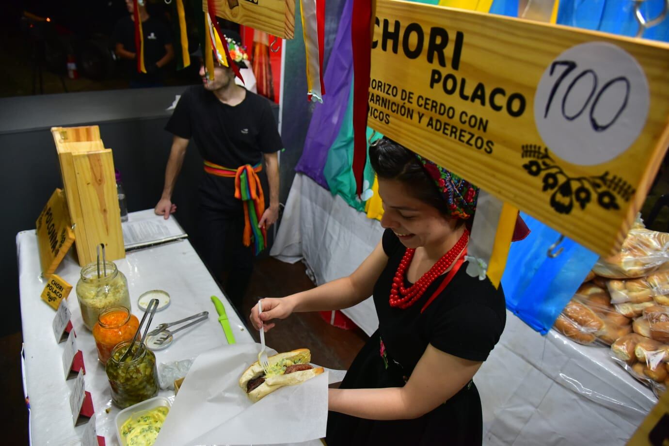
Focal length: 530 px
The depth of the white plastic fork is 118cm.
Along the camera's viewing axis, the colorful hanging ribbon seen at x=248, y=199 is 242cm out.
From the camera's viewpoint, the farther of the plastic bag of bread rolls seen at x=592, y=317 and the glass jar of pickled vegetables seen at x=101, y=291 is the plastic bag of bread rolls.
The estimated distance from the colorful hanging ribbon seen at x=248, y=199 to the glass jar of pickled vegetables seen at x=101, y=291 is 108cm.
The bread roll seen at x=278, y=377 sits 110cm from the camera.
